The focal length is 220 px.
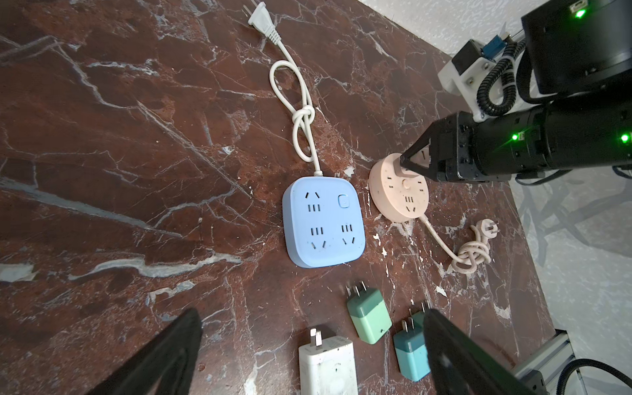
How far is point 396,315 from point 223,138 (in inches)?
12.43

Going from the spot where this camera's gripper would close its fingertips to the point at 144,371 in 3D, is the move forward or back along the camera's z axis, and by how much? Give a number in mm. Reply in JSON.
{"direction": "back", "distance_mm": 29}

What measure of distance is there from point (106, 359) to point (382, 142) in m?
0.411

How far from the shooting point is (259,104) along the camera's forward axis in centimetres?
28.9

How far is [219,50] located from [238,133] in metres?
0.107

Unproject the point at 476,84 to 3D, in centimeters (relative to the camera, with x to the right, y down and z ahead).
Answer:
(18.2, -11.8, 24.8)

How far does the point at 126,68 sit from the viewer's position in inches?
8.83

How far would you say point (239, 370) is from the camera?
0.207 metres

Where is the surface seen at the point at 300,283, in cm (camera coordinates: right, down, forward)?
(-1.7, 9.4, 25.6)

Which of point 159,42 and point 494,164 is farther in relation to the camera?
point 159,42

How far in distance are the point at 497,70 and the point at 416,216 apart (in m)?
0.190

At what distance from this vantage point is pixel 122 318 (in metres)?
0.178

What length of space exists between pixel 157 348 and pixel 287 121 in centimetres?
27.2

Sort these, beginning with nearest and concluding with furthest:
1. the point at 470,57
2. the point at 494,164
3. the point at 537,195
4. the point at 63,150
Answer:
the point at 63,150 → the point at 494,164 → the point at 470,57 → the point at 537,195

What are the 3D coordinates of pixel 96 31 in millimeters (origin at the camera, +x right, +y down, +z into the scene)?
(-216, -154, 220)

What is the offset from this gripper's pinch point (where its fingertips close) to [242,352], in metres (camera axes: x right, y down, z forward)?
(-0.068, 0.088, 0.118)

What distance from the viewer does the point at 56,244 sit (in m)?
0.170

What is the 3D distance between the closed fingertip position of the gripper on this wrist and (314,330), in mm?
165

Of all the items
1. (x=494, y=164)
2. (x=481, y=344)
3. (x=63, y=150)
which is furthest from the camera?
(x=481, y=344)

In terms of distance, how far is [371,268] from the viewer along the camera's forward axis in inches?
12.24

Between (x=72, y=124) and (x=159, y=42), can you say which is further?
(x=159, y=42)

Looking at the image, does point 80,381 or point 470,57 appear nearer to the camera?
point 80,381

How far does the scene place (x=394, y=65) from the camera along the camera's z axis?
476mm

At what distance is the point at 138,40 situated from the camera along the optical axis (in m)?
0.237

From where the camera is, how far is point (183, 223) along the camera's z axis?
0.215 metres

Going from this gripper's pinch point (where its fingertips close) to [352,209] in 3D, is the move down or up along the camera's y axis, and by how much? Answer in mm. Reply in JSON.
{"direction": "up", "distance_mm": 36}

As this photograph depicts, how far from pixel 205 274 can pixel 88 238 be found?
9.4cm
